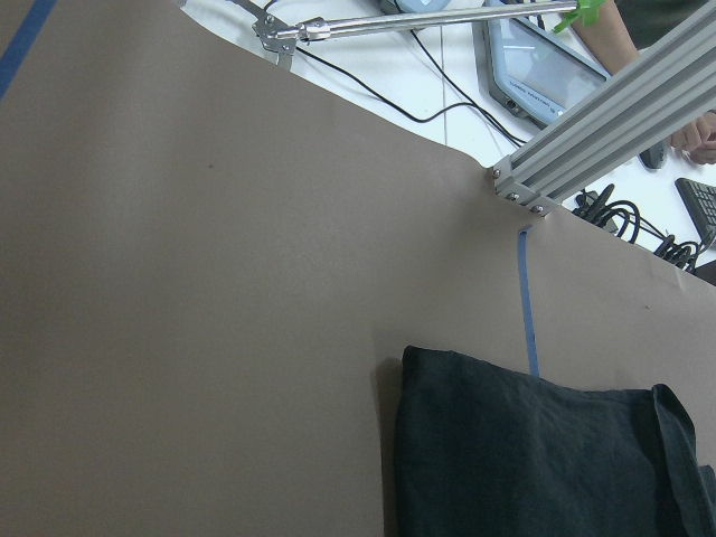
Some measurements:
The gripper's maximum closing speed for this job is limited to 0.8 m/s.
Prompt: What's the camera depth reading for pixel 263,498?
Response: About 27 centimetres.

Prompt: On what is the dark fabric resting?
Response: On the brown tabletop

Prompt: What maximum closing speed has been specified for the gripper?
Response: 0.8 m/s

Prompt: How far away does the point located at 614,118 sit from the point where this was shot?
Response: About 40 centimetres.

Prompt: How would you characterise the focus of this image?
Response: The image is reasonably sharp, with the main surface and objects clearly discernible.

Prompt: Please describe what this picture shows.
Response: A dark folded cloth lies on a brown tabletop marked with blue tape, with a metal frame, cables, electronic equipment and part of a person visible beyond the table's edge.

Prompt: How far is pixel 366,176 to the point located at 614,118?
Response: About 19 centimetres.

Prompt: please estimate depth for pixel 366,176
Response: About 40 centimetres.

